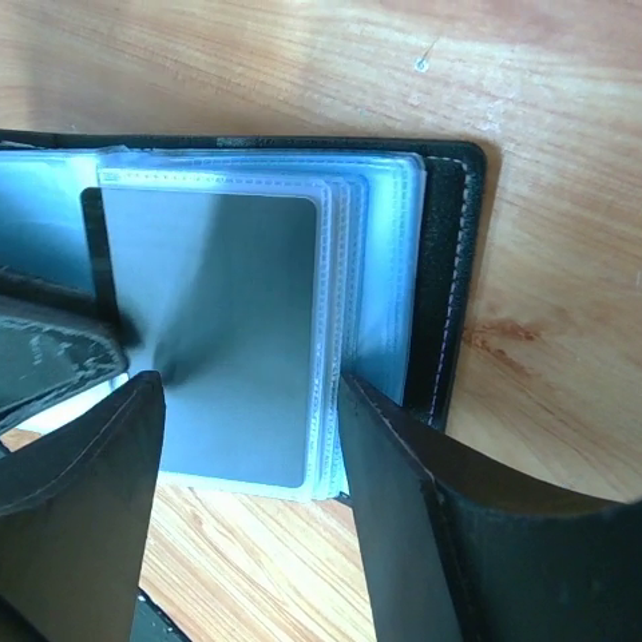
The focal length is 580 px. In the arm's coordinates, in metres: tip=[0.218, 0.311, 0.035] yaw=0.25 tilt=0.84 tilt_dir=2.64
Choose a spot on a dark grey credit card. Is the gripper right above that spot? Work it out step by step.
Dark grey credit card: pixel (233, 308)
Where the gripper would land: (234, 387)
Offset right in the image ≈ 0.003 m
Offset up in the image ≈ 0.024 m
Image right, in the arm's axes = (cos(yaw), sin(yaw)) = (cos(0.25), sin(0.25)) = (0.969, 0.247)
Image up, in the arm's axes = (-sin(yaw), cos(yaw)) = (-0.247, 0.969)
Move = offset right × image right + offset up × image up = 0.003 × (0.969, 0.247) + 0.024 × (-0.247, 0.969) = (-0.003, 0.024) m
New position = tip + move = (0.218, 0.311) + (-0.003, 0.024) = (0.215, 0.335) m
Distance to move = √((-0.003)² + 0.024²) = 0.024 m
Lined up (within 0.02 m)? 0.024 ≥ 0.02, so no
